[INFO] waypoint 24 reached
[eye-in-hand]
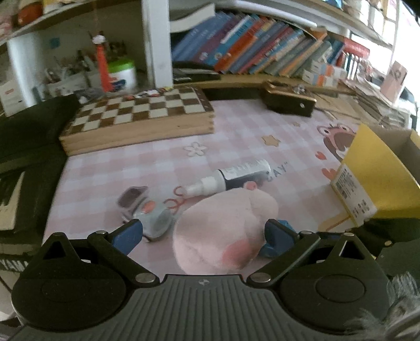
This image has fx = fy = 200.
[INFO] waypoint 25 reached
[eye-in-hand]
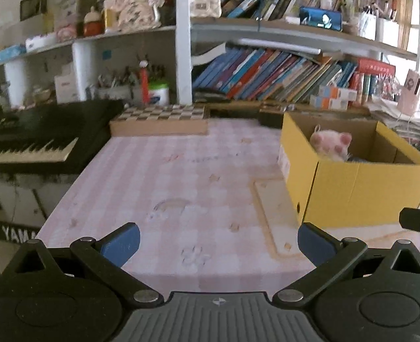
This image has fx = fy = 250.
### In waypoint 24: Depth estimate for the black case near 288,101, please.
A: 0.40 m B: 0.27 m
A

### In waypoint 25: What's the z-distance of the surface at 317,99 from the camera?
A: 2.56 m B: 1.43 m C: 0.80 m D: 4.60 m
C

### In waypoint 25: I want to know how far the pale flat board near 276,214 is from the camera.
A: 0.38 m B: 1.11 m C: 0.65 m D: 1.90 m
A

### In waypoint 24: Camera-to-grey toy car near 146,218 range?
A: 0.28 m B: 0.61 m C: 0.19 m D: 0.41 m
C

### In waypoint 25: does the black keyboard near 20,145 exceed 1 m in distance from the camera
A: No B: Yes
A

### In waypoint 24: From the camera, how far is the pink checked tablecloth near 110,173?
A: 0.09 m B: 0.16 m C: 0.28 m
C

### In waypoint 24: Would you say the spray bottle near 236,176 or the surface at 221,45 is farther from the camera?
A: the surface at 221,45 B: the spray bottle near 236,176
A

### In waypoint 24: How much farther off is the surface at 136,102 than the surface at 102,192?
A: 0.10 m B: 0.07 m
A

